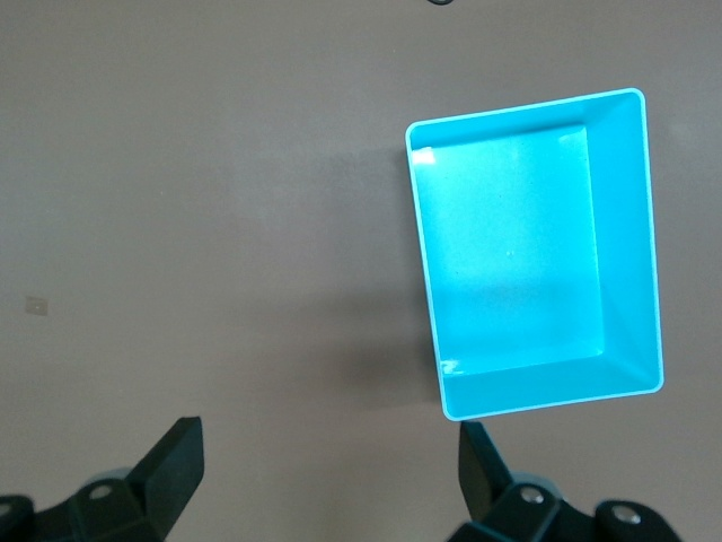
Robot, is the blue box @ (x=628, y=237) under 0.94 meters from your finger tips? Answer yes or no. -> Yes.
